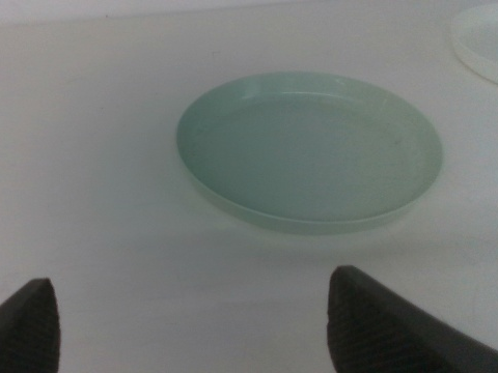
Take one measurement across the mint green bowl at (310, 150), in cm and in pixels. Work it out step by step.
Real span: about 18.8 cm
Opposite edges: (180, 153), (441, 153)
Apparent span = 441 - 180 = 261 px
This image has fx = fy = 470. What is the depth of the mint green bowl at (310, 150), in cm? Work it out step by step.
Depth = focal length * real span / apparent span = 470 * 18.8 / 261 = 33.9 cm
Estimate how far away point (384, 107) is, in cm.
38.8
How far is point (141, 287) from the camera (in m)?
0.274
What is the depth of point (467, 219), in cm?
30.0
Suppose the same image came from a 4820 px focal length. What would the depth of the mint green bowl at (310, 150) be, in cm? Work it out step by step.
Depth = focal length * real span / apparent span = 4820 * 18.8 / 261 = 347.2 cm
